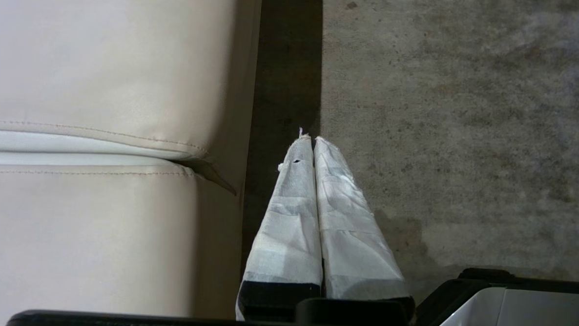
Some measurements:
Q: In this picture, how far from the camera is the point at (173,166) (centimeters)? Number only.
A: 24.4
Q: Along the viewing direction, how far away is the point at (65,228) (centimeters)? Number only.
A: 21.9
Q: How far from the camera would you say the point at (26,249) is (centimeters)? Number only.
A: 21.5
Q: dist the point at (65,228) to the point at (168,1) (centimeters)? Number only.
A: 19.8
Q: From where this photo was taken, how far away is the point at (154,83) (centimeters)? Number only.
A: 25.1
Q: What depth would a depth sensor at the camera report for the point at (168,1) (centimeters)? Number only.
A: 26.6
Q: How much distance lies between the point at (195,43) and the point at (26,249), point to point (centimeters)? Number only.
A: 19.7
